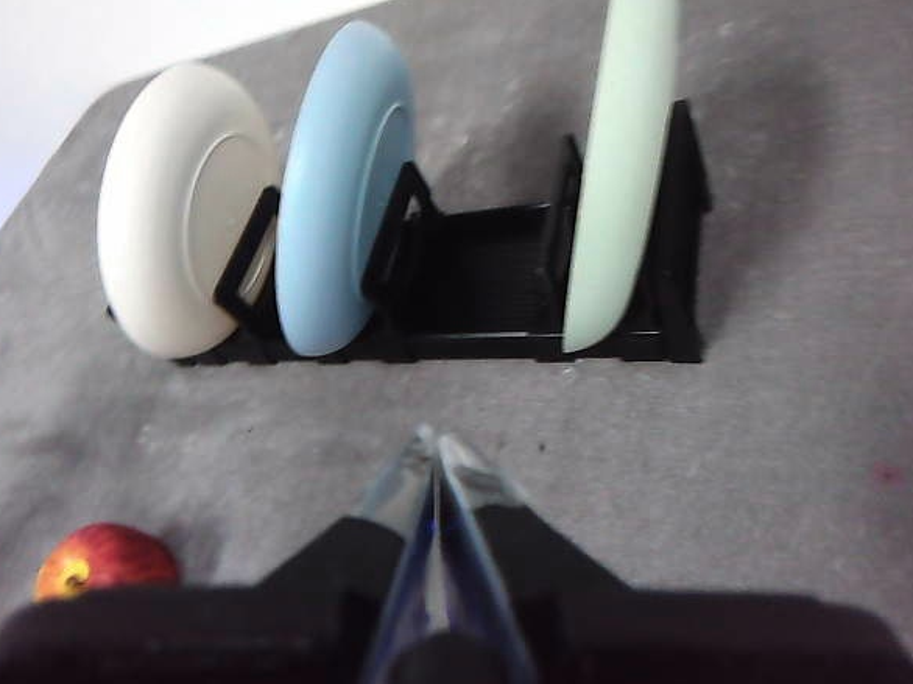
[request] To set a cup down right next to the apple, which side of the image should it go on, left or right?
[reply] Left
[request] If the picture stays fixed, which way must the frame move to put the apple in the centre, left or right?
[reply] Left
